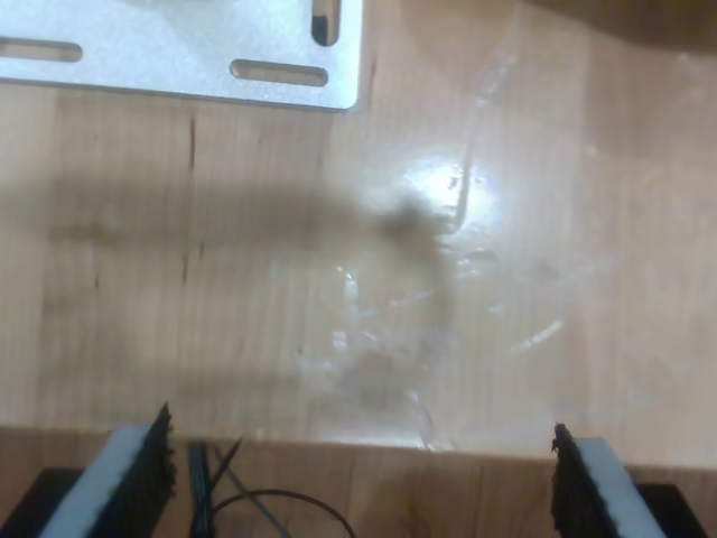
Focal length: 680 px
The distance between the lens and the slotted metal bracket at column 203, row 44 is 8.6 inches.
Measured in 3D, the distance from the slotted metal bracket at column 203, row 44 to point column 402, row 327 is 4.5 inches.
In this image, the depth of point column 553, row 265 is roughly 9.7 inches.
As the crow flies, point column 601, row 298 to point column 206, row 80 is 6.1 inches.
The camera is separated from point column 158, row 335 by 9.0 inches.
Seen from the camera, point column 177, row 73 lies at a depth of 8.6 inches.
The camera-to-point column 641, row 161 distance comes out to 9.7 inches.
